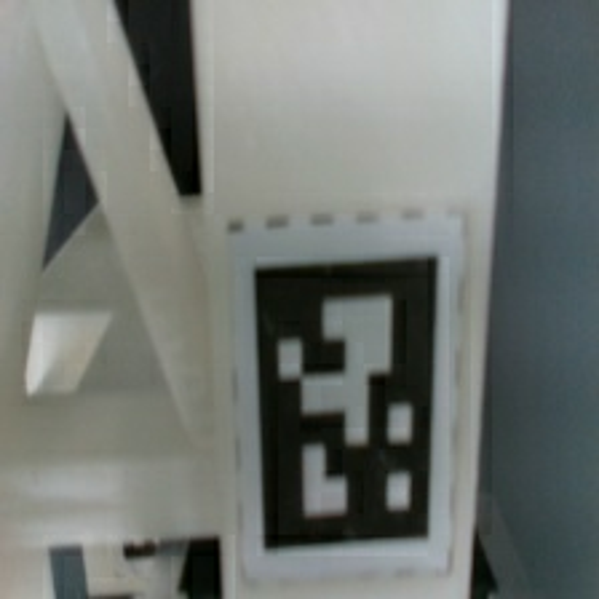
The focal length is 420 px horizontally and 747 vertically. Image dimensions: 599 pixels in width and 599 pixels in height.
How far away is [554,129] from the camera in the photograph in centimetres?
19.2

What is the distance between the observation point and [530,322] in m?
0.21

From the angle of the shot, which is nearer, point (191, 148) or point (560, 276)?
point (191, 148)

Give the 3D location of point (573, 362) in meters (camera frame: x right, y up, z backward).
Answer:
(0.138, -0.019, -0.216)

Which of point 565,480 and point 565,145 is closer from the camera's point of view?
point 565,145

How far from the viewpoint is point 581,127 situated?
193mm

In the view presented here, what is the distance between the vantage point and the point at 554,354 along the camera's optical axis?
8.46 inches

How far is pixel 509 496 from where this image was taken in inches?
9.18

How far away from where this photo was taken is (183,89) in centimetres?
17.7

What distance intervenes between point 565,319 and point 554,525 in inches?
2.82

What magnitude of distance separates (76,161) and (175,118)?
4.4 centimetres

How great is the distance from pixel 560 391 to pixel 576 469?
3.1 centimetres

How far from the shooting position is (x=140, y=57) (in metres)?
0.17

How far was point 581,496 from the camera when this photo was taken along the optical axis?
0.23 meters

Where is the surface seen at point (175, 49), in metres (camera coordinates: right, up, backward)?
(-0.053, 0.057, -0.174)

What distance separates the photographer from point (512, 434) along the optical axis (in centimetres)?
22.4

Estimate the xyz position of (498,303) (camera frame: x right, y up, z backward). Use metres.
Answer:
(0.096, -0.002, -0.209)

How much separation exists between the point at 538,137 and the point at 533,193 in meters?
0.01

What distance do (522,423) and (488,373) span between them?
2.7cm

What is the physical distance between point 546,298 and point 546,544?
0.284 ft

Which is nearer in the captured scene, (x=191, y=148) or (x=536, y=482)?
(x=191, y=148)
